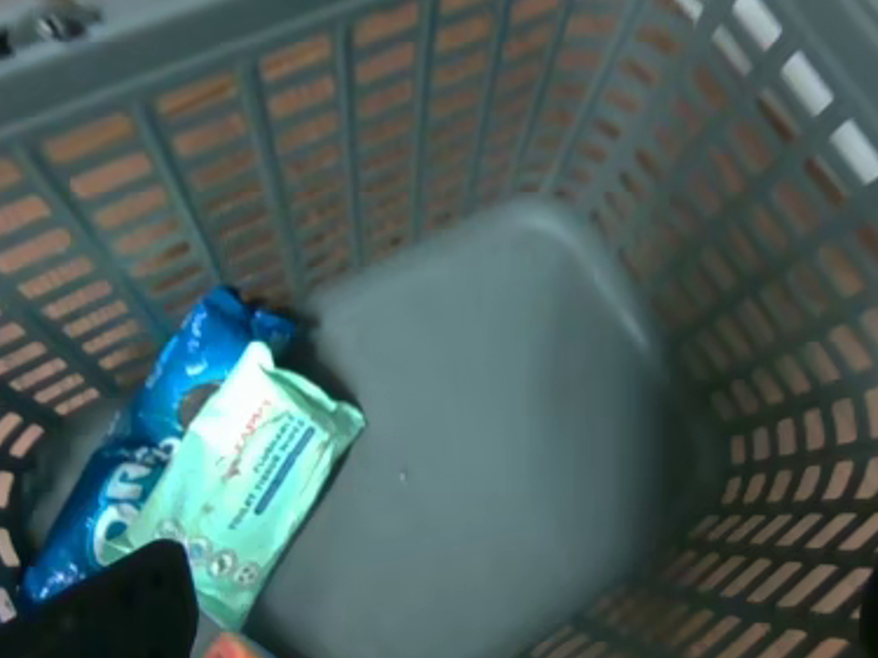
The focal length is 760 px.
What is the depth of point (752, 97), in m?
0.338
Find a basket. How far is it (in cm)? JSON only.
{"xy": [574, 134], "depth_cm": 43.6}
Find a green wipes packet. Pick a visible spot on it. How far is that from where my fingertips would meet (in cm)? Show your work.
Where the fingertips would meet: pixel (517, 583), depth ≈ 9.5 cm
Green wipes packet: pixel (272, 432), depth ≈ 40.0 cm
Forward = object depth - fingertip depth = 40.0 - 9.5 = 30.5 cm
Right of the fingertips ≈ -13.2 cm
Down from the fingertips ≈ 2.8 cm
Straight-line distance = sqrt(forward^2 + right^2 + down^2) = sqrt(30.5^2 + (-13.2)^2 + 2.8^2) = 33.4 cm
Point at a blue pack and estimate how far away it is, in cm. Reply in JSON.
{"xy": [225, 321], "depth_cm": 40.5}
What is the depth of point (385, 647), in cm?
40.6
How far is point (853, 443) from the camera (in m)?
0.382
